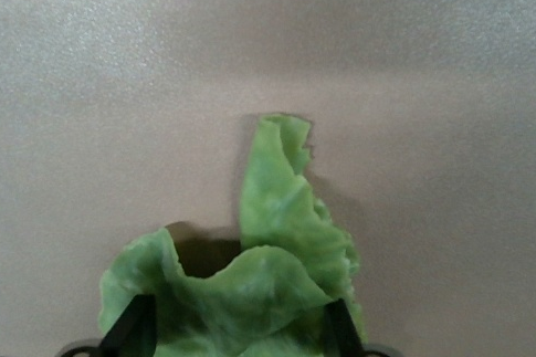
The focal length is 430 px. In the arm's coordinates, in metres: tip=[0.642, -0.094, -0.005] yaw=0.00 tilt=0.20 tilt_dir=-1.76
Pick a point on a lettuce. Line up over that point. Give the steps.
Lettuce: pixel (239, 307)
Spot straight below the gripper: (238, 329)
Gap right in the image ≈ 0.004 m
Gap up in the image ≈ 0.025 m
Image right, in the arm's axes = (cos(yaw), sin(yaw)) = (cos(0.00), sin(0.00)) = (1.000, 0.000)
Image up, in the arm's axes = (-sin(yaw), cos(yaw)) = (0.000, 1.000)
Move = gap right × image right + gap up × image up = 0.004 × (1.000, 0.000) + 0.025 × (0.000, 1.000) = (0.004, 0.025) m
Target = tip + move = (0.642, -0.094) + (0.004, 0.025) = (0.646, -0.069) m
Distance to move = √(0.004² + 0.025²) = 0.025 m
Lined up already (within 0.02 m)? 0.025 ≥ 0.02, so no
